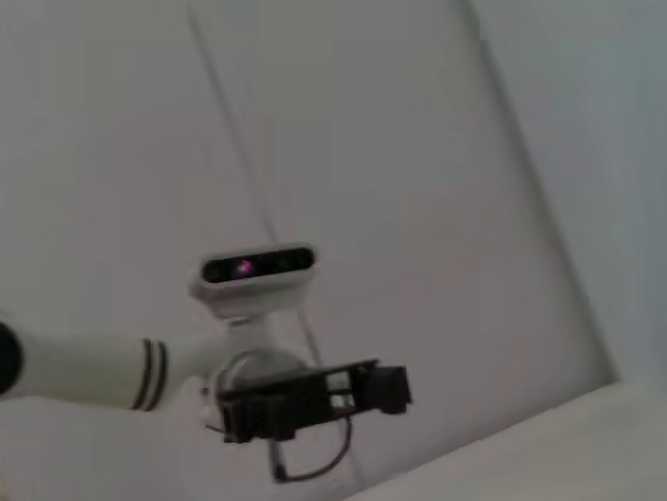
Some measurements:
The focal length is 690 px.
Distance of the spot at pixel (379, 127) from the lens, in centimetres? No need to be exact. Roughly 89 cm from the viewpoint.
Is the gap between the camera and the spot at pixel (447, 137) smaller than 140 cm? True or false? True.
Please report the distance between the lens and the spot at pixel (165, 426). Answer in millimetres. It's about 799 mm away.
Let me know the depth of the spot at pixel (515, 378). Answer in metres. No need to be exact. Roughly 0.91 m.
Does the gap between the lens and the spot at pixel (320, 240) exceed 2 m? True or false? False.
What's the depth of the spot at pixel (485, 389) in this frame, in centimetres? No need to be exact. Its depth is about 90 cm.
